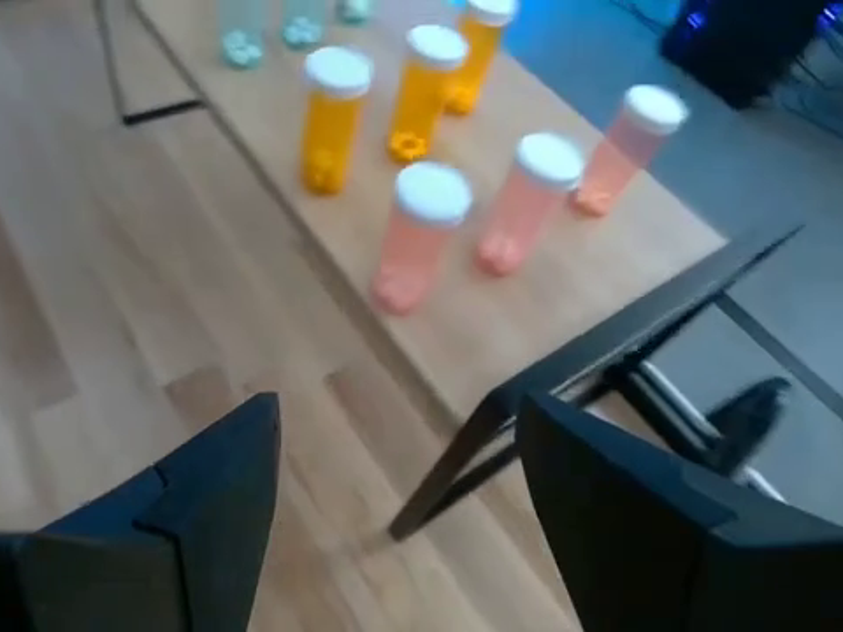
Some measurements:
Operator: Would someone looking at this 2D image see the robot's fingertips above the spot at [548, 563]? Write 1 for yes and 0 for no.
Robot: 1
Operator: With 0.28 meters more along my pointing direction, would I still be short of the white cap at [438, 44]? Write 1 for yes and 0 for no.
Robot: 0
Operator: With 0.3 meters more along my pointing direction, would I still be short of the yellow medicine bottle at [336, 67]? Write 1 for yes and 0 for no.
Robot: 0
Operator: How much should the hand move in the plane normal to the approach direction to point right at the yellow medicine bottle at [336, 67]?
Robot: 0.018 meters to the left / 0.069 meters up
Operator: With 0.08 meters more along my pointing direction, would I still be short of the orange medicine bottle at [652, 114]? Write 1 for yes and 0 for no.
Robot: 1
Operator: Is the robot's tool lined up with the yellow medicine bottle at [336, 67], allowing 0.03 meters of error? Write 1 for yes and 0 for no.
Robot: 0
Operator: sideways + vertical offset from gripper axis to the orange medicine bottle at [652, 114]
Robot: 0.118 meters to the right / 0.051 meters up
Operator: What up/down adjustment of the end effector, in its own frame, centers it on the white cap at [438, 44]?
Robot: 0.080 meters up
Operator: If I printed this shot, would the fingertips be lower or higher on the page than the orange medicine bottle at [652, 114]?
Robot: lower
